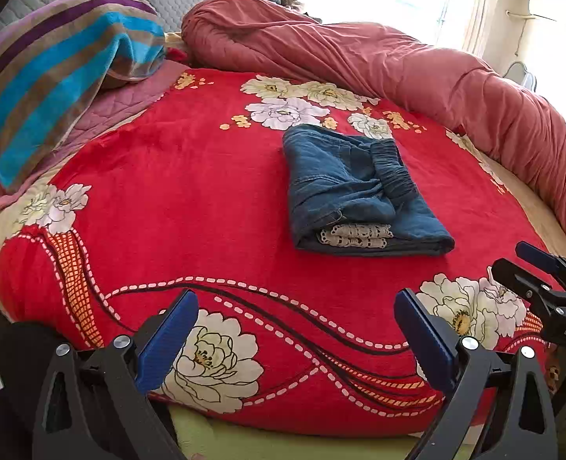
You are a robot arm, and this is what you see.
- From where this photo was taken, how far away is pixel (x=273, y=67) (cm)? Tell me briefly.
- Looking through the camera, pixel (x=273, y=67) is about 59.7 cm away.
- What's the depth of pixel (x=227, y=337) in this frame (cm)? Tell me briefly.
- Along the camera's viewing axis, pixel (x=227, y=337) is 16.2 cm out.
- Between pixel (x=430, y=389) and pixel (x=223, y=91), what's the distance (cm)? Tell me briefly.
- The actual distance between pixel (x=430, y=389) and pixel (x=223, y=91) is close to 62.6 cm.
